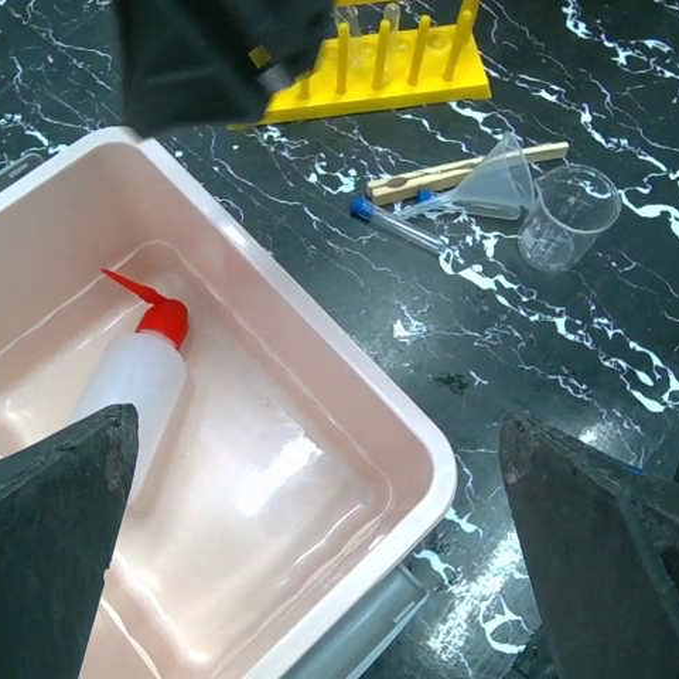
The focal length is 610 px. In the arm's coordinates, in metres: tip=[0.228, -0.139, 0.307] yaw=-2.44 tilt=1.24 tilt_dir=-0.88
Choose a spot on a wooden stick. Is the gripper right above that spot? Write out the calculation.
Wooden stick: pixel (388, 190)
Spot straight below the gripper: (310, 522)
Gap right in the picture ≈ 0.061 m
Gap up in the picture ≈ 0.261 m
Picture right, in the arm's axes = (cos(yaw), sin(yaw)) = (cos(-2.44), sin(-2.44)) = (-0.764, -0.645)
Picture up, in the arm's axes = (-sin(yaw), cos(yaw)) = (0.645, -0.764)
Move = gap right × picture right + gap up × picture up = 0.061 × (-0.764, -0.645) + 0.261 × (0.645, -0.764) = (0.122, -0.239) m
New position = tip + move = (0.228, -0.139) + (0.122, -0.239) = (0.350, -0.378) m
Distance to move = √(0.122² + (-0.239)²) = 0.268 m
Lined up (within 0.02 m)? 0.268 ≥ 0.02, so no
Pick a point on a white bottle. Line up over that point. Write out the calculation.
White bottle: pixel (139, 378)
Spot straight below the gripper: (310, 522)
Gap right in the picture ≈ -0.116 m
Gap up in the picture ≈ 0.090 m
Picture right, in the arm's axes = (cos(yaw), sin(yaw)) = (cos(-2.44), sin(-2.44)) = (-0.764, -0.645)
Picture up, in the arm's axes = (-sin(yaw), cos(yaw)) = (0.645, -0.764)
Move = gap right × picture right + gap up × picture up = -0.116 × (-0.764, -0.645) + 0.090 × (0.645, -0.764) = (0.147, 0.006) m
New position = tip + move = (0.228, -0.139) + (0.147, 0.006) = (0.375, -0.133) m
Distance to move = √(0.147² + 0.006²) = 0.147 m
Lined up before the move (within 0.02 m)? 0.147 ≥ 0.02, so no
